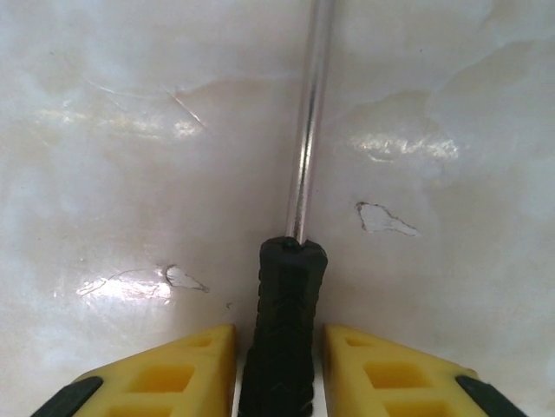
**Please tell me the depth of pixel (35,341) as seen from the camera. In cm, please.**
9.3

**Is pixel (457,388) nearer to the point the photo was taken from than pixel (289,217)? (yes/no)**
Yes

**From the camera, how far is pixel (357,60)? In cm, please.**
7.5

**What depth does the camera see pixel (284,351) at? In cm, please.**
7.7

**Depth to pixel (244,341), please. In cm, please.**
9.4

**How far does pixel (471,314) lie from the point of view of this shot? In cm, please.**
9.1

